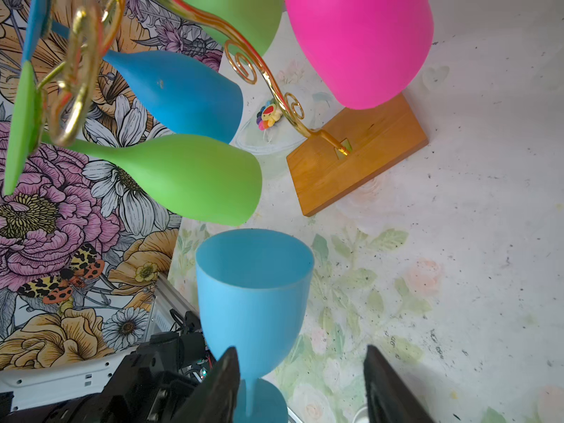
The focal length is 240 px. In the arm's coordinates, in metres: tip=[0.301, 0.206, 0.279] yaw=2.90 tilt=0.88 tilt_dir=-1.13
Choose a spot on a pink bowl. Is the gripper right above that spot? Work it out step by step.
Pink bowl: at (365, 41)
Going straight down, the gripper lands at: (424, 295)
Gap right in the image: about 0.021 m (as if seen from straight overhead; perspective puts the point's pixel left of the landing spot)
Gap up in the image: about 0.158 m
Image right, in the arm's axes = (cos(yaw), sin(yaw)) = (cos(2.90), sin(2.90)) = (-0.971, 0.239)
Image up, in the arm's axes = (-sin(yaw), cos(yaw)) = (-0.239, -0.971)
Move = gap right * image right + gap up * image up = 0.021 * (-0.971, 0.239) + 0.158 * (-0.239, -0.971) = (-0.058, -0.148) m
New position = tip + move = (0.301, 0.206) + (-0.058, -0.148) = (0.243, 0.058) m
Distance to move = sqrt((-0.058)^2 + (-0.148)^2) = 0.159 m
Lined up (within 0.02 m)? 0.159 >= 0.02, so no
